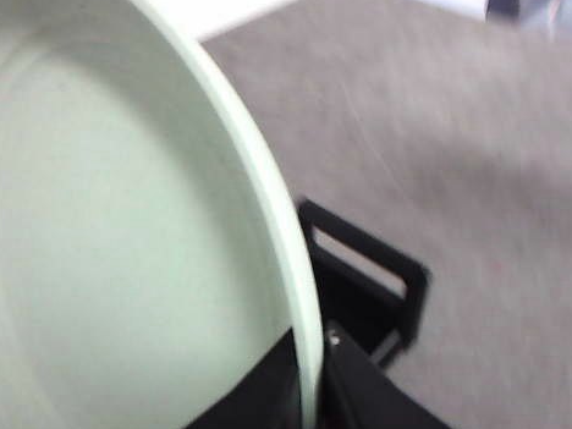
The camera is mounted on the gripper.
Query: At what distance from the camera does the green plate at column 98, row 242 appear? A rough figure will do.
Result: 18 centimeters
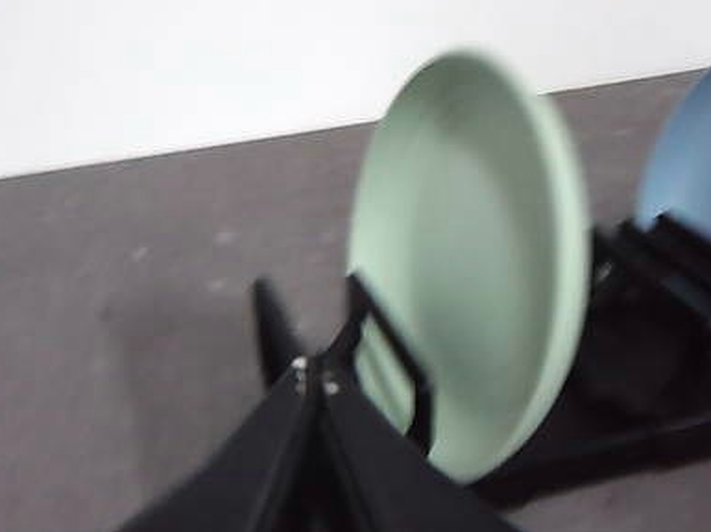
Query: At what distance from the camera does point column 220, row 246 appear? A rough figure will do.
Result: 63 centimeters
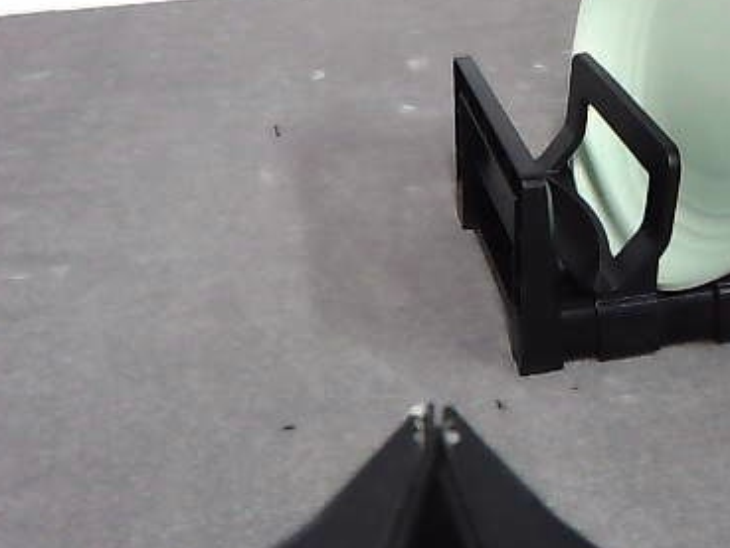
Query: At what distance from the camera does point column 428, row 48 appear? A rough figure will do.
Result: 60 centimeters
